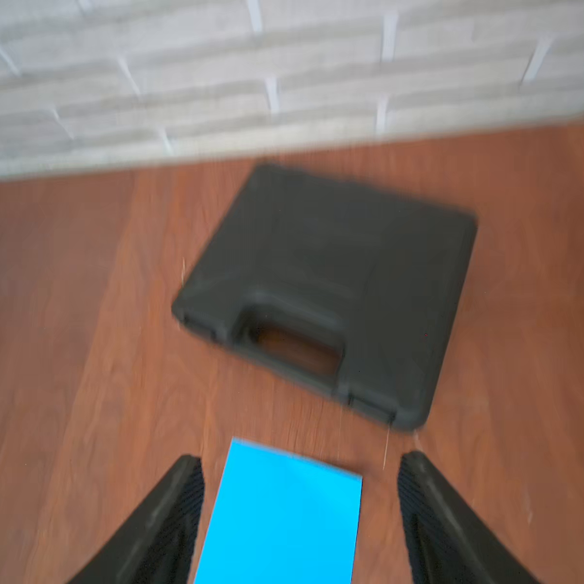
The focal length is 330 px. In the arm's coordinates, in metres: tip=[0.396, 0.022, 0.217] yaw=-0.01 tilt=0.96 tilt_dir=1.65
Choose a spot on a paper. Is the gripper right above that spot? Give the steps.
Paper: pixel (287, 503)
Spot straight below the gripper: (336, 474)
Offset right in the image ≈ -0.042 m
Offset up in the image ≈ -0.020 m
Image right, in the arm's axes = (cos(yaw), sin(yaw)) = (cos(-0.01), sin(-0.01)) = (1.000, -0.010)
Image up, in the arm's axes = (-sin(yaw), cos(yaw)) = (0.010, 1.000)
Move = offset right × image right + offset up × image up = -0.042 × (1.000, -0.010) + (-0.020) × (0.010, 1.000) = (-0.042, -0.020) m
Goal = tip + move = (0.396, 0.022) + (-0.042, -0.020) = (0.354, 0.002) m
Distance to move = √((-0.042)² + (-0.020)²) = 0.047 m
Lined up (within 0.02 m)? 0.047 ≥ 0.02, so no
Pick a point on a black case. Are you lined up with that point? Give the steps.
Black case: pixel (336, 260)
Spot straight below the gripper: (336, 474)
Offset right in the image ≈ 0.008 m
Offset up in the image ≈ 0.155 m
Image right, in the arm's axes = (cos(yaw), sin(yaw)) = (cos(-0.01), sin(-0.01)) = (1.000, -0.010)
Image up, in the arm's axes = (-sin(yaw), cos(yaw)) = (0.010, 1.000)
Move = offset right × image right + offset up × image up = 0.008 × (1.000, -0.010) + 0.155 × (0.010, 1.000) = (0.010, 0.155) m
Goal = tip + move = (0.396, 0.022) + (0.010, 0.155) = (0.406, 0.177) m
Distance to move = √(0.010² + 0.155²) = 0.155 m
Lined up (within 0.02 m)? 0.155 ≥ 0.02, so no
